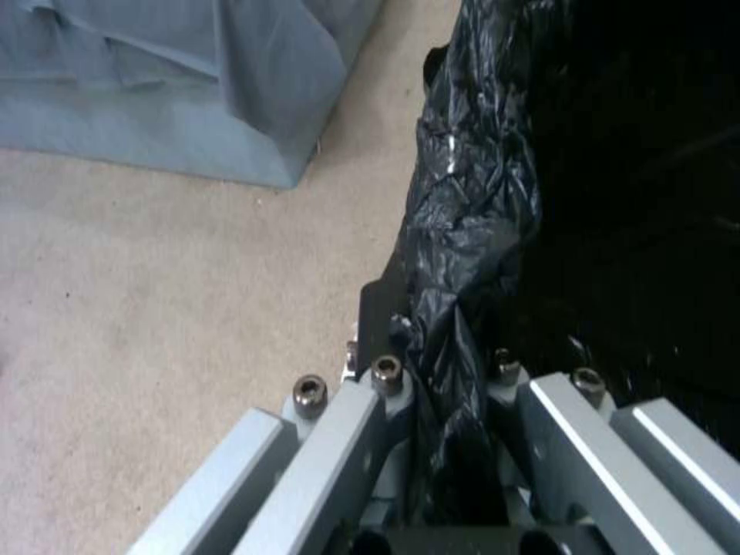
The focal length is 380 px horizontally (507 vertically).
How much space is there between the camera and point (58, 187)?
826mm

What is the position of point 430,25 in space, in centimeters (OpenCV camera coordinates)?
(12.5, -38.1, 74.4)

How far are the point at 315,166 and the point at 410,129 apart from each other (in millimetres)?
168

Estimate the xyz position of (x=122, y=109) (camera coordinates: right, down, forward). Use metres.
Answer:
(-0.420, -0.225, 0.647)

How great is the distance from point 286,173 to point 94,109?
1.255 ft

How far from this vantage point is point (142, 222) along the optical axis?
702mm

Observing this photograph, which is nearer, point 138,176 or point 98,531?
point 98,531

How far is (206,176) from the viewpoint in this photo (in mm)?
699

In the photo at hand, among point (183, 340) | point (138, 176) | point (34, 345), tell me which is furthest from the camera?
point (138, 176)

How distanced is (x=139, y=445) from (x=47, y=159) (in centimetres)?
70.8

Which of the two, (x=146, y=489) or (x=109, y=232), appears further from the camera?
(x=109, y=232)

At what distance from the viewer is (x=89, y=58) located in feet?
1.776

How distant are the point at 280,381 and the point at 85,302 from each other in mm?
410

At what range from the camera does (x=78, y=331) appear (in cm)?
62.4

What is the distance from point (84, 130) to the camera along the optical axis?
75.0 centimetres

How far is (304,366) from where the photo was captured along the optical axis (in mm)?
493

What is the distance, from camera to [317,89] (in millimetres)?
498
